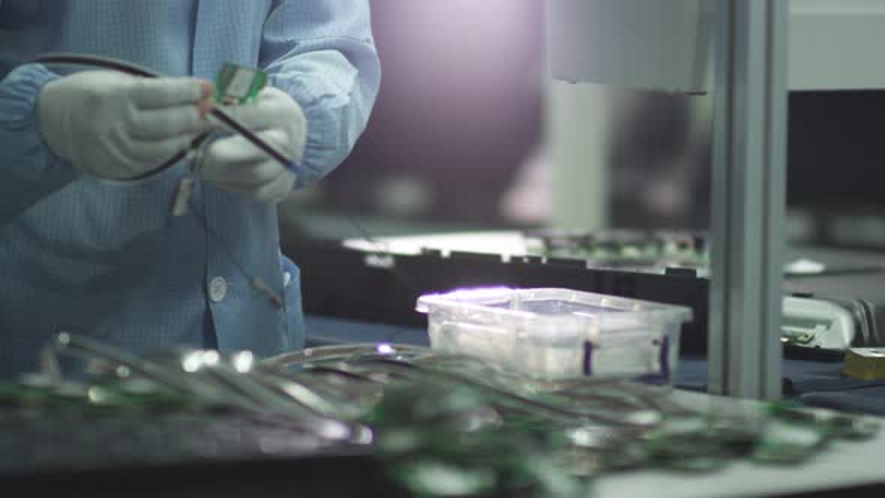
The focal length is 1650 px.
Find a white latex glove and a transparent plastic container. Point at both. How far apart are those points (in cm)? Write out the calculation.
White latex glove: pixel (120, 120), depth ≈ 150.2 cm
Transparent plastic container: pixel (558, 330), depth ≈ 147.9 cm
Difference in the image plane ≈ 44.1 cm
Depth difference = 150.2 − 147.9 = 2.3 cm
Total distance = √(difference in the image plane² + depth difference²) = √(44.1² + 2.3²) = 44.2 cm
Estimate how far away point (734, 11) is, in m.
1.564
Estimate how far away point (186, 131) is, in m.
1.505
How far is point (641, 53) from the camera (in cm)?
183.2
